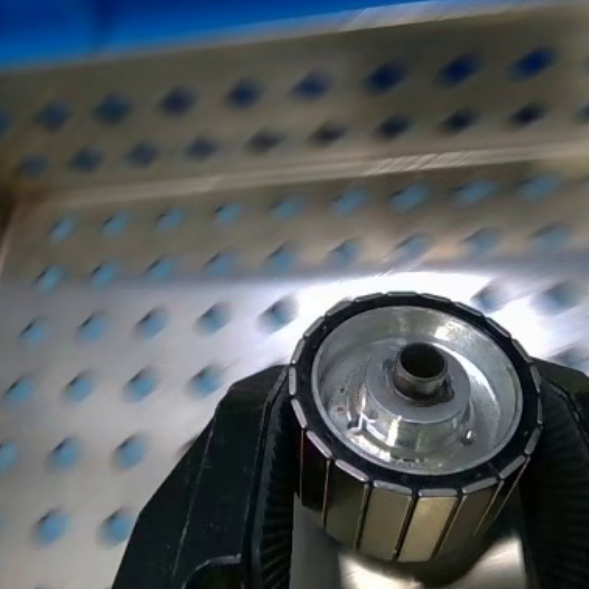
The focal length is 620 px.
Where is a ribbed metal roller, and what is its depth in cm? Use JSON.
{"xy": [417, 403], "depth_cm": 8.1}
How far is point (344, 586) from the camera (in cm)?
10.1
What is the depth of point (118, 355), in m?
0.129
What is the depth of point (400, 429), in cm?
7.9
